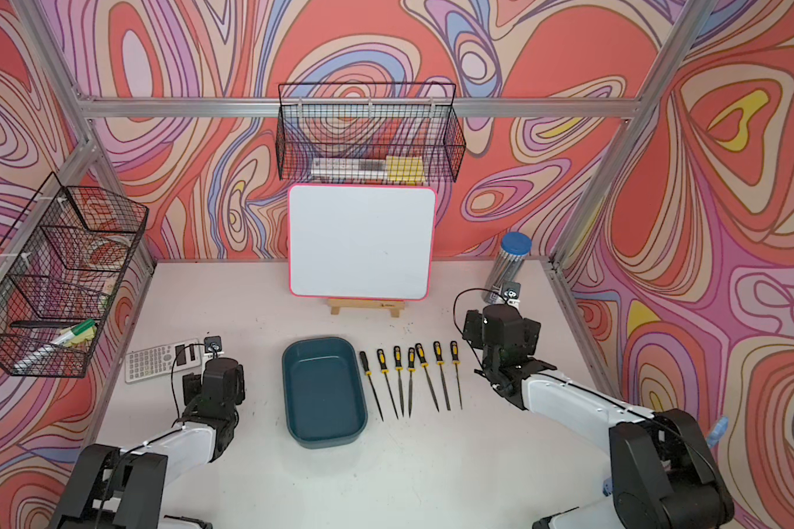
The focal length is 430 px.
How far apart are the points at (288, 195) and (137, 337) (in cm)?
53.4
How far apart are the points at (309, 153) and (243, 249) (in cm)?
35.7
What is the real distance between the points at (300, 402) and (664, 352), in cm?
75.1
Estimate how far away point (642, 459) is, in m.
0.450
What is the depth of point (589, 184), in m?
1.070
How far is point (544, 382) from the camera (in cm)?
61.7
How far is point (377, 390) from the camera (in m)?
0.969
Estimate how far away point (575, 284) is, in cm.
119.7
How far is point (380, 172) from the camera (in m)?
0.842
